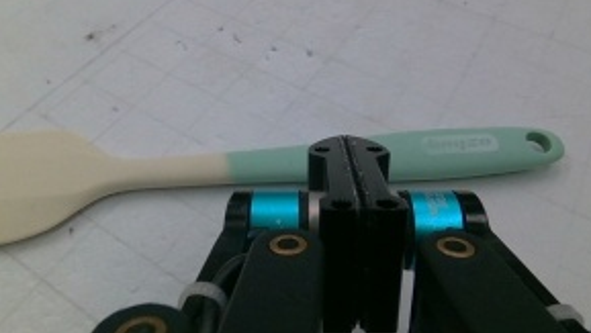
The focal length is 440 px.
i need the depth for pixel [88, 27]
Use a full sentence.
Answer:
In this image, the depth of pixel [88, 27] is roughly 7.2 in.
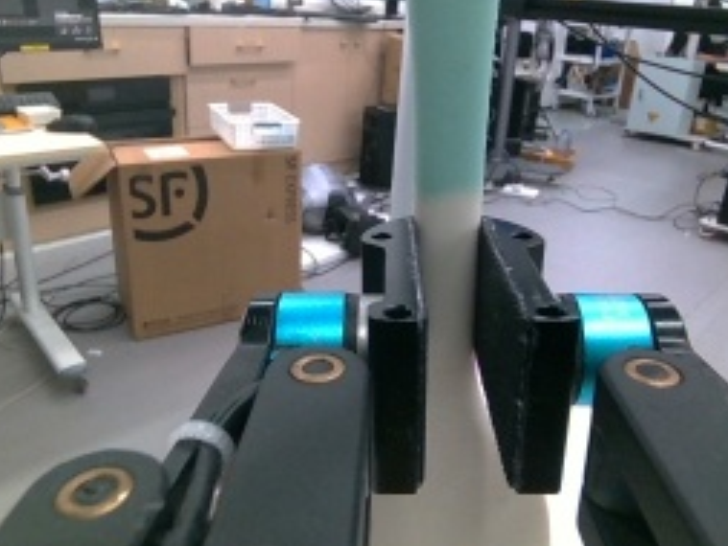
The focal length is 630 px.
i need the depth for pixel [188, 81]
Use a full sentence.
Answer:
In this image, the depth of pixel [188, 81] is roughly 101.2 in.
